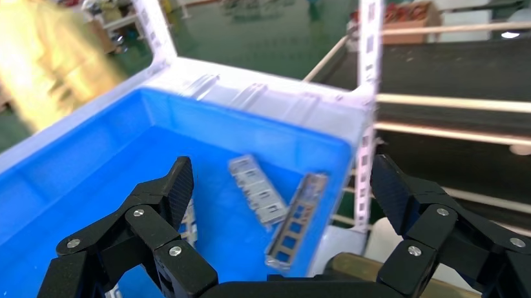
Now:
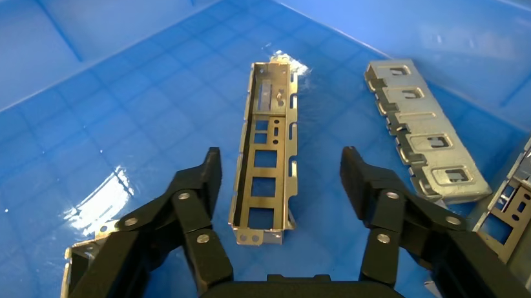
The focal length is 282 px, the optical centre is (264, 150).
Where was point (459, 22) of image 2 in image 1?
[262, 134]
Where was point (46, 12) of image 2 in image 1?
[26, 178]
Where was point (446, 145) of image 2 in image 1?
[268, 195]
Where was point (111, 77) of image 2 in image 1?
[71, 206]
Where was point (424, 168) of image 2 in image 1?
[258, 209]
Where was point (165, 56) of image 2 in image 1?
[106, 183]
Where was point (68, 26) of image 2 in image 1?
[39, 182]
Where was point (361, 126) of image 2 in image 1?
[230, 196]
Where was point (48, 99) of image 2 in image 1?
[27, 231]
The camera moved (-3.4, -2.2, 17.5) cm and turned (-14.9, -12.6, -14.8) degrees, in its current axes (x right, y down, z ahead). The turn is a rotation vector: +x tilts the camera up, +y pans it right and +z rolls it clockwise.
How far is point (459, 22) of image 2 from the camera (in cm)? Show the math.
In image 1: (262, 134)
Lens distortion: small
Corrected for the turn = (262, 134) rotated by (14.9, 12.6, 14.8) degrees = (341, 65)
Disparity in x = 341 - 459 = -118 px
Pixels from centre = 341 - 264 = 77 px
Depth = (focal length × move right - pixels from centre × move ahead) / disparity = (282 × (-3.4) - 77 × 17.5) / (-118) = (-958.8 - 1347.5) / (-118) = -2306.3 / (-118) = 19.5 cm
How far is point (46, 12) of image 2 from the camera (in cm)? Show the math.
In image 1: (26, 178)
Lens distortion: small
Corrected for the turn = (26, 178) rotated by (14.9, 12.6, 14.8) degrees = (120, 58)
Disparity in x = 120 - 46 = 74 px
Pixels from centre = 120 - 264 = -144 px
Depth = (focal length × move right - pixels from centre × move ahead) / disparity = (282 × (-3.4) - (-144) × 17.5) / 74 = (-958.8 - (-2520)) / 74 = 1561.2 / 74 = 21.1 cm
